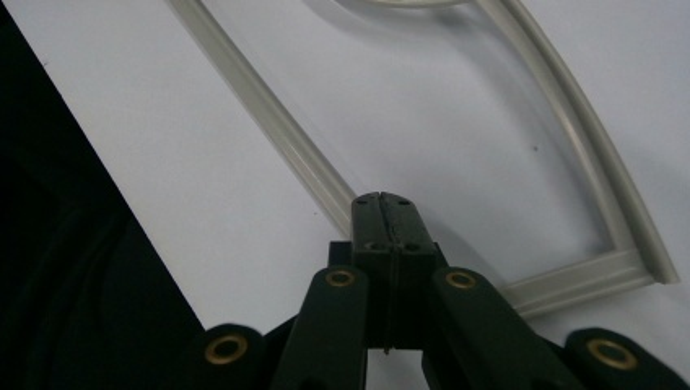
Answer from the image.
- is the camera less than 20 centimeters away from the surface at (300, 244)
- yep
- In this picture, how far from the camera is the surface at (116, 296)? (in centimeters)
- It's about 20.2 centimeters away.
- Need to know how much deeper the surface at (261, 116) is than the surface at (583, 125). (in centimeters)
- Roughly 2.5 centimeters farther from the camera.
- the camera and the surface at (163, 99) less than 30 centimeters apart?
- yep
- Is the surface at (142, 286) farther from the camera than the surface at (653, 320), or is it the other way around?
- The surface at (142, 286) is deeper.
- How far apart, point to point, are the surface at (163, 99) and the surface at (583, 125)? (in centimeters)
- About 16.6 centimeters.
- distance from the surface at (300, 244) to the surface at (653, 320)? (in centimeters)
- The distance is about 10.2 centimeters.
